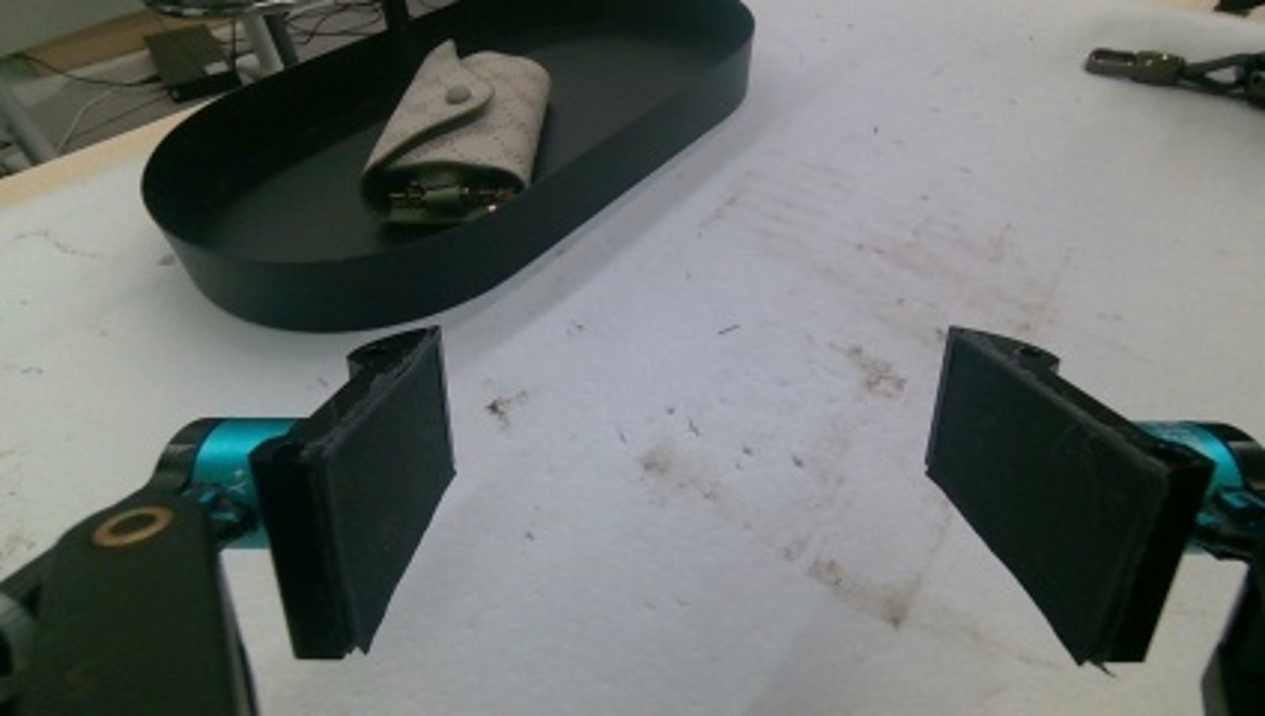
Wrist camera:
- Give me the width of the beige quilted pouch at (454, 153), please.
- 56 mm
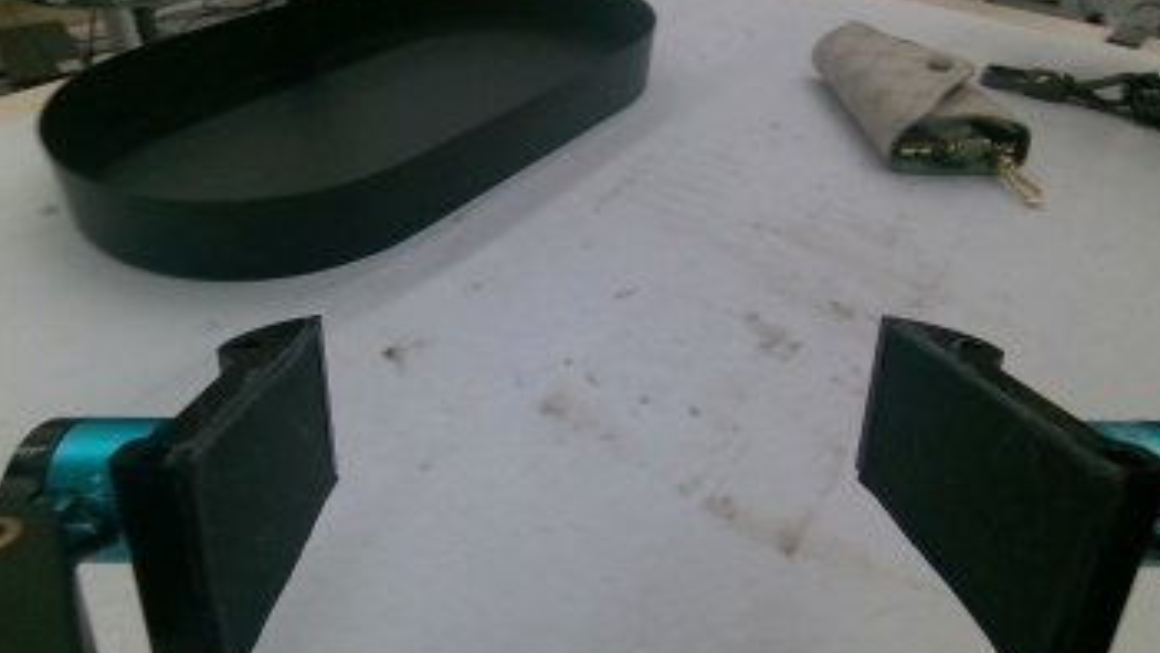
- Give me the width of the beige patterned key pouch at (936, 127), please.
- 57 mm
